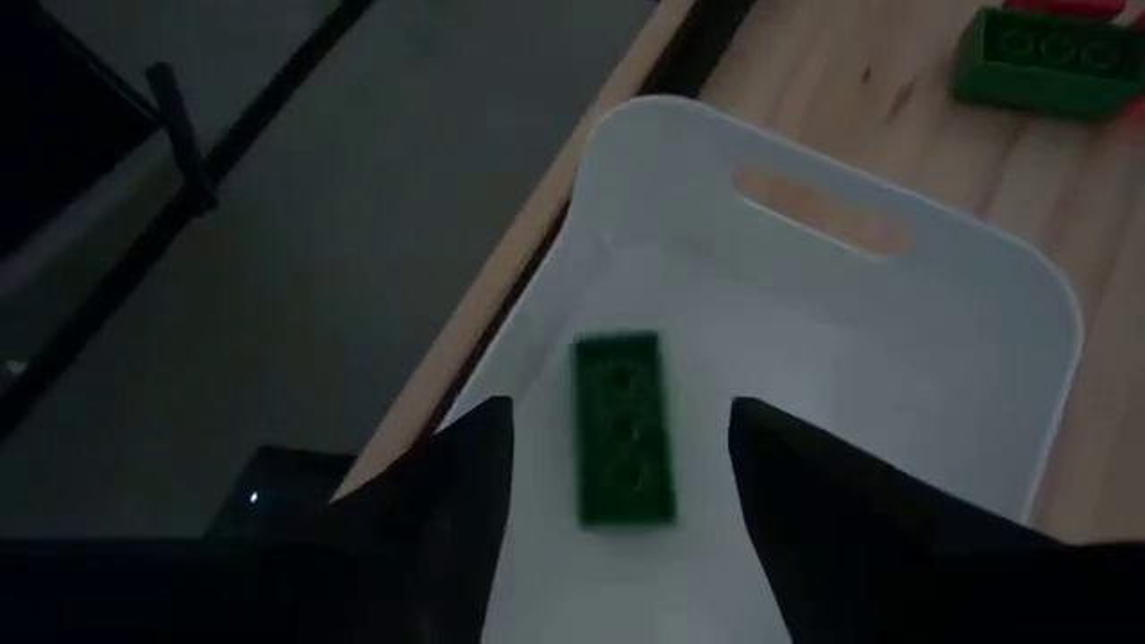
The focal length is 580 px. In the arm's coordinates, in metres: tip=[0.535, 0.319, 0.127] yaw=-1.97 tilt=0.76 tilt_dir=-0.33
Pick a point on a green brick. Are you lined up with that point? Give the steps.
Green brick: at (621, 428)
Going straight down, the gripper lands at: (628, 486)
Error right in the image ≈ -0.002 m
Error up in the image ≈ 0.018 m
Image right, in the arm's axes = (cos(yaw), sin(yaw)) = (cos(-1.97), sin(-1.97)) = (-0.389, -0.921)
Image up, in the arm's axes = (-sin(yaw), cos(yaw)) = (0.921, -0.389)
Move = error right × image right + error up × image up = -0.002 × (-0.389, -0.921) + 0.018 × (0.921, -0.389) = (0.017, -0.005) m
Target = tip + move = (0.535, 0.319) + (0.017, -0.005) = (0.552, 0.314) m
Length of the move = √(0.017² + (-0.005)²) = 0.018 m
Lined up (within 0.02 m)? 0.018 < 0.02, so yes
